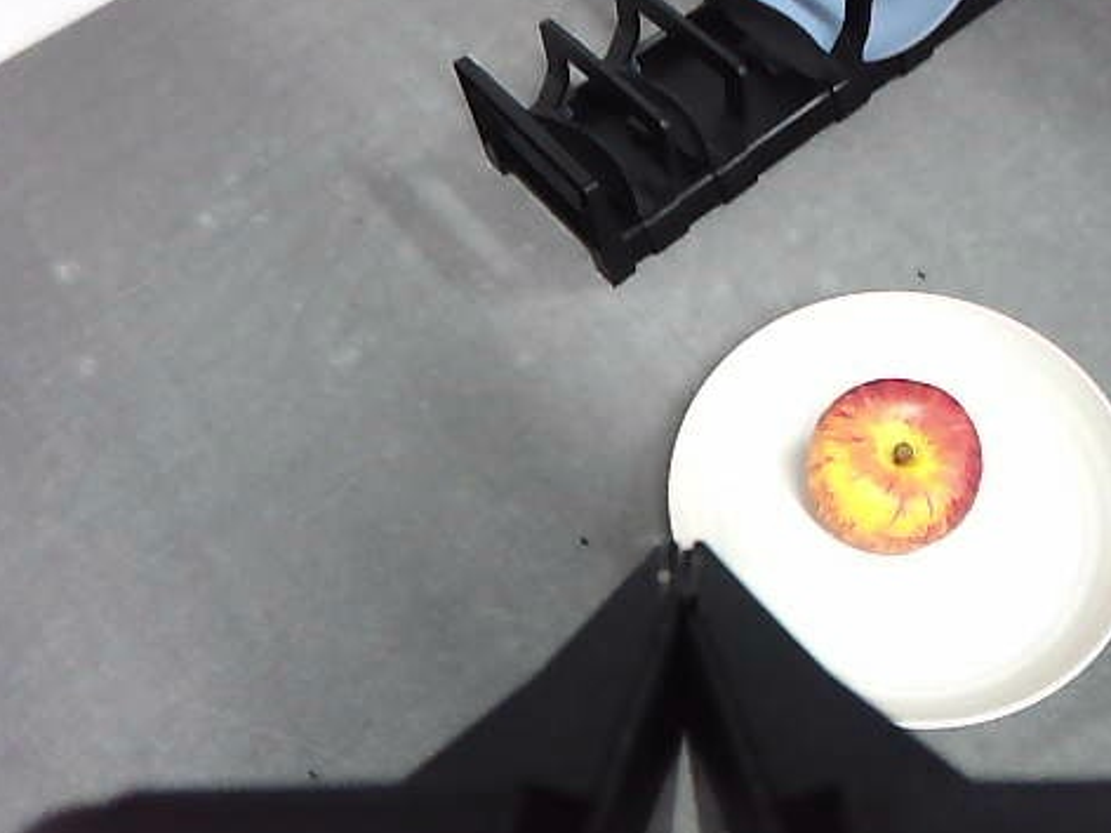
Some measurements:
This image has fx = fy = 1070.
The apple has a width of 7.4 cm.
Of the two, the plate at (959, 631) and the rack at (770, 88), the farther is the rack.
